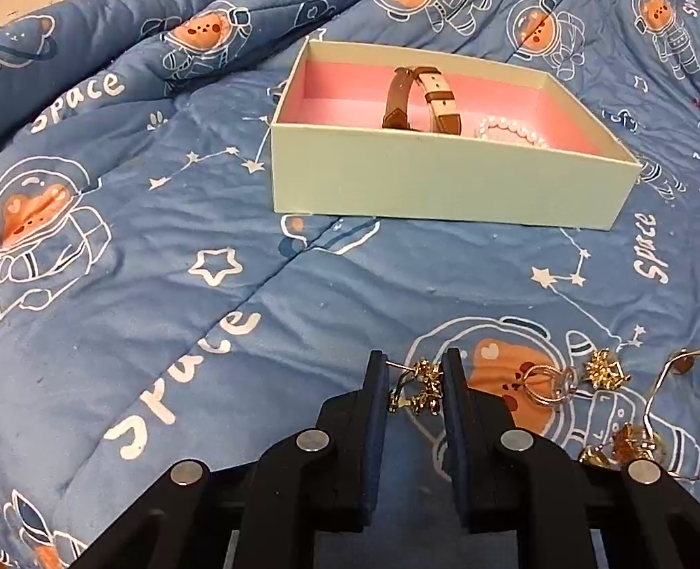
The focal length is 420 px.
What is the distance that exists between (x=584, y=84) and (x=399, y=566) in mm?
471

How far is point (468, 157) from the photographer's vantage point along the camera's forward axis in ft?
0.602

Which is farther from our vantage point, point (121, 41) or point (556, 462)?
point (121, 41)

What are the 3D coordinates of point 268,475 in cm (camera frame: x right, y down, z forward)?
(-1.7, 3.7, 7.4)

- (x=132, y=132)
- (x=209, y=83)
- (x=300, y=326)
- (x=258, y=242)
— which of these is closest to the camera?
(x=300, y=326)

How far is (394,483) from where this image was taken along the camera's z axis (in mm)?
117

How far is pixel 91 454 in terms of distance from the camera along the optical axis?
0.108 meters

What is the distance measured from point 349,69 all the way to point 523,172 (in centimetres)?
17.2

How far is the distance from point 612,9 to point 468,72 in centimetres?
28.3

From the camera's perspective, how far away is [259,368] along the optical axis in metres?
0.141

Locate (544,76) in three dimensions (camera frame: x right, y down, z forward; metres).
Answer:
(0.155, -0.171, 0.283)

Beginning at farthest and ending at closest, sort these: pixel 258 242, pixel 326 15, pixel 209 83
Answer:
1. pixel 326 15
2. pixel 209 83
3. pixel 258 242

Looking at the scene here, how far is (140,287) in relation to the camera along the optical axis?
157 mm

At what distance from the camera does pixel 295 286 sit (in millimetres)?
171

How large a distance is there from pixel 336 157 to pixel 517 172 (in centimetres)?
8.9

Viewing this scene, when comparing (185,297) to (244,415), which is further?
(185,297)

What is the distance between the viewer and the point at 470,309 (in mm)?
169

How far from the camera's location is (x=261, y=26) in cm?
29.4

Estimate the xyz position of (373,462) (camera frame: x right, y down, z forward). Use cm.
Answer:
(0.4, 3.8, 8.4)

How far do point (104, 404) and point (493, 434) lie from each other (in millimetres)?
121

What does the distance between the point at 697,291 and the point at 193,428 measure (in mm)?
265

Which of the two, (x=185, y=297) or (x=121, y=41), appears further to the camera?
(x=121, y=41)

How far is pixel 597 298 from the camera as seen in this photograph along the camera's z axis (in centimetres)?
17.8
